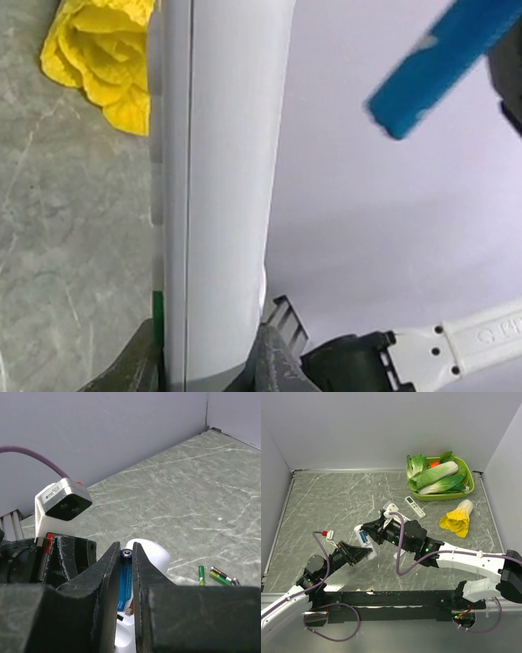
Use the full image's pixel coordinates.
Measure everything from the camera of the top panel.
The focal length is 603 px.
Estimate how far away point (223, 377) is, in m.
0.113
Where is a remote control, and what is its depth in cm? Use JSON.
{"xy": [222, 124], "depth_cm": 8.4}
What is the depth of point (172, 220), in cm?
9.5
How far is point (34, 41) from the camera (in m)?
0.518
